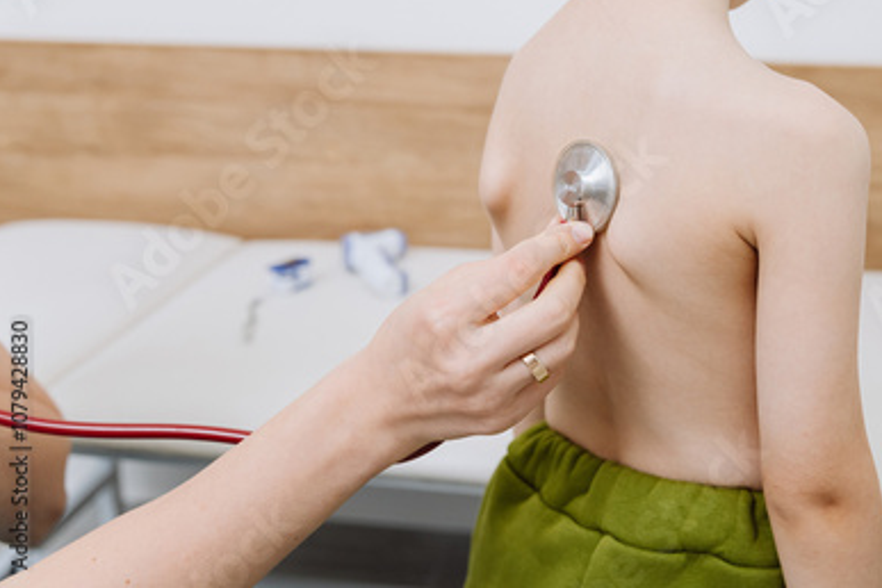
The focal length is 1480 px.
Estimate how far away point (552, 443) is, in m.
0.843
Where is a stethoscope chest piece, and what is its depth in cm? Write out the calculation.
Location: (586, 185)
Endpoints: (580, 142), (595, 231)
Apparent span = √((595 − 580)² + (231 − 142)²) = 90 px
True span ≈ 4.6 cm
Depth = focal length × true span / apparent span = 1480 × 4.6 / 90 = 75.6 cm
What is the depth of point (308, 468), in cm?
71.5
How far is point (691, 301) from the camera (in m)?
0.756
